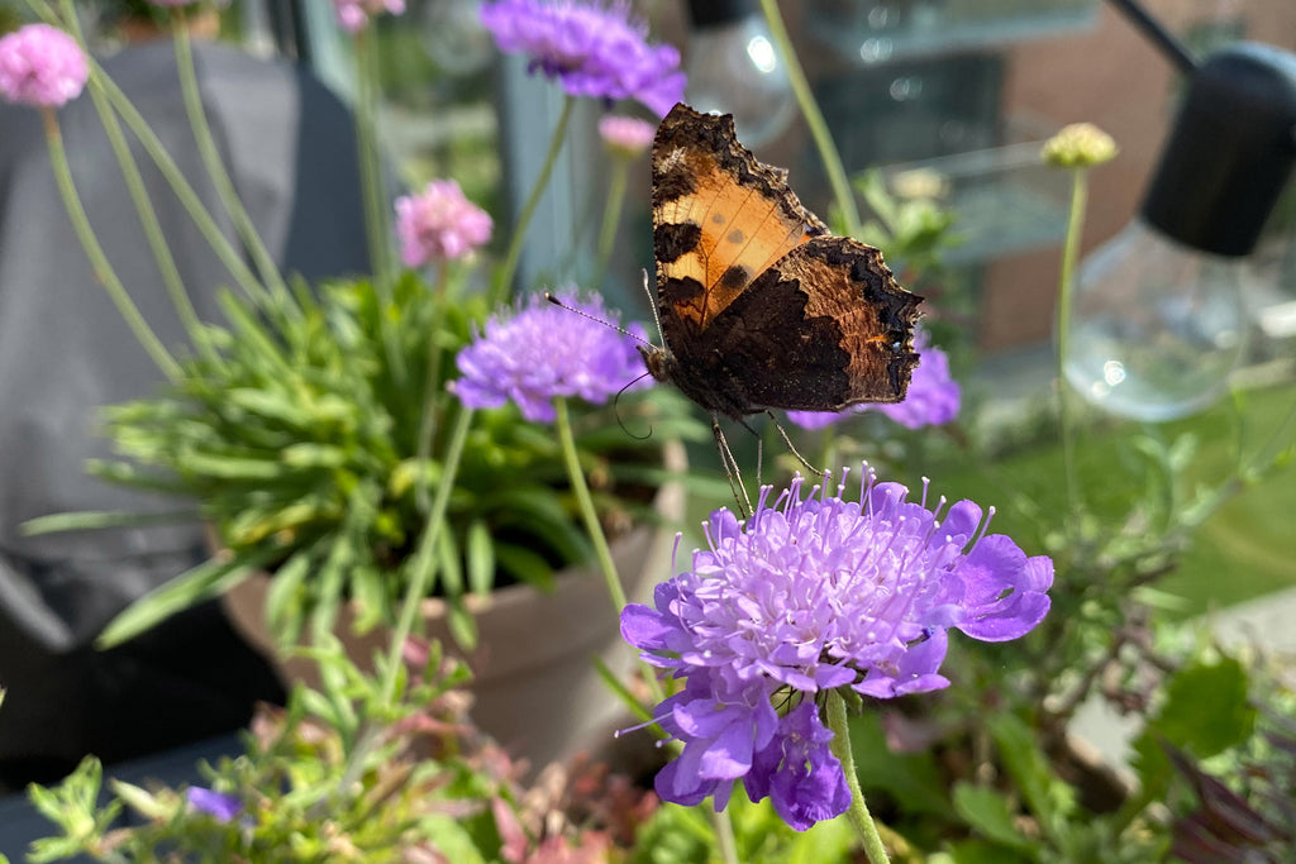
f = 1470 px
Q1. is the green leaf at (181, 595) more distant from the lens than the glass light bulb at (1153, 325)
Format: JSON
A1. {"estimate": true}

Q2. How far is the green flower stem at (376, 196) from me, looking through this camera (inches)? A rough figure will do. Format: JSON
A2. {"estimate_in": 20}

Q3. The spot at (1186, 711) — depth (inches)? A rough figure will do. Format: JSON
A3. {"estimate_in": 15}

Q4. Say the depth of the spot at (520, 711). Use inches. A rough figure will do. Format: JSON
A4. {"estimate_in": 19}

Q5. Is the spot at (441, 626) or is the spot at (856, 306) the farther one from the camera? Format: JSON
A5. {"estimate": "spot at (441, 626)"}

